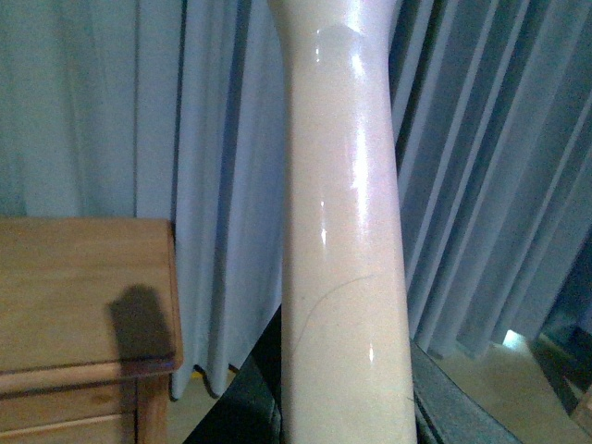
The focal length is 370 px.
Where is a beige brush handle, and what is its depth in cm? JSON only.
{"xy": [342, 232], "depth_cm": 7.1}
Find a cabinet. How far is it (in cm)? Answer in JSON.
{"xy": [75, 278], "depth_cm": 55.5}
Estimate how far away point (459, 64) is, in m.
0.815
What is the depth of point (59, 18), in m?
0.606
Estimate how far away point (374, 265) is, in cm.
7.0
